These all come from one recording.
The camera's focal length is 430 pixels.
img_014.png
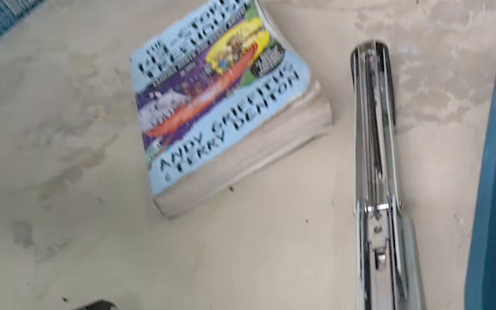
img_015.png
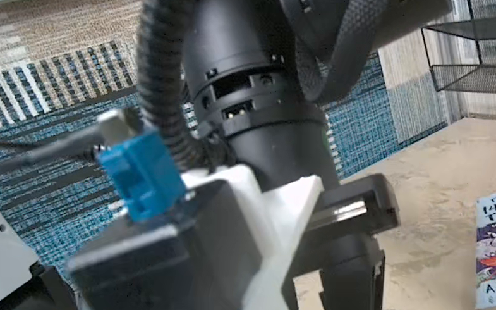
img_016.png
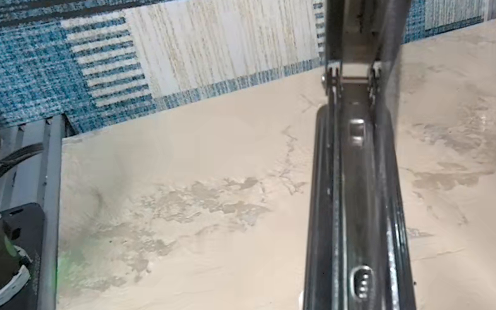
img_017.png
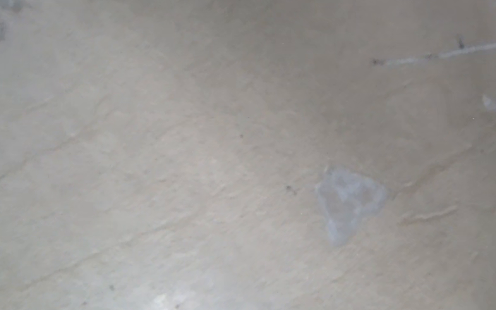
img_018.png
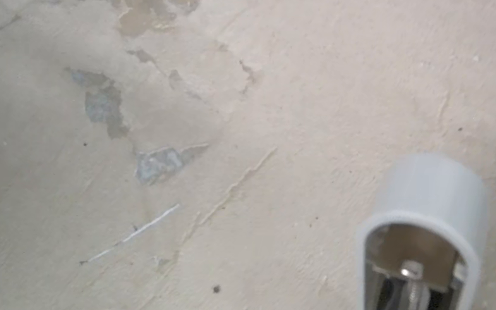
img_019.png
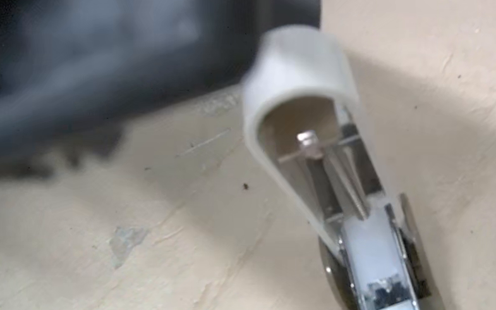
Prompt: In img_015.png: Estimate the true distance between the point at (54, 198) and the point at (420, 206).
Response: 20.9in

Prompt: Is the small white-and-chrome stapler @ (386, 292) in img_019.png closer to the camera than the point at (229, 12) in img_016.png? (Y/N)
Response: Y

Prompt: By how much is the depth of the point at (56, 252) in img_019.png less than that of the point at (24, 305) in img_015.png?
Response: 7.4in

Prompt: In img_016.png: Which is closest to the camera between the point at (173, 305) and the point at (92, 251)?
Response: the point at (173, 305)

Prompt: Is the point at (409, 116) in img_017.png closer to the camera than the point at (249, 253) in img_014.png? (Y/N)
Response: Y

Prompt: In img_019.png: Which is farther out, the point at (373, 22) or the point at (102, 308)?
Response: the point at (373, 22)

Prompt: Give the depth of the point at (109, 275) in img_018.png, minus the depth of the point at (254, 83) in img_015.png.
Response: -1.0in

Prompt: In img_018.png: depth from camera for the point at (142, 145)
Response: 7.1in

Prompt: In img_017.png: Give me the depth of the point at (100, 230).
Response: 4.6in

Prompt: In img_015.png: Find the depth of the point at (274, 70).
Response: 7.6in

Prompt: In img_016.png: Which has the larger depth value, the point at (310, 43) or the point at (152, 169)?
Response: the point at (310, 43)

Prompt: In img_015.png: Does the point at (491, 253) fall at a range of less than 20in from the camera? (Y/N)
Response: Y

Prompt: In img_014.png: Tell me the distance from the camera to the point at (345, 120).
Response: 12.0in

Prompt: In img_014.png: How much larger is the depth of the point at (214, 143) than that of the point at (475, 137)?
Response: 2.3in

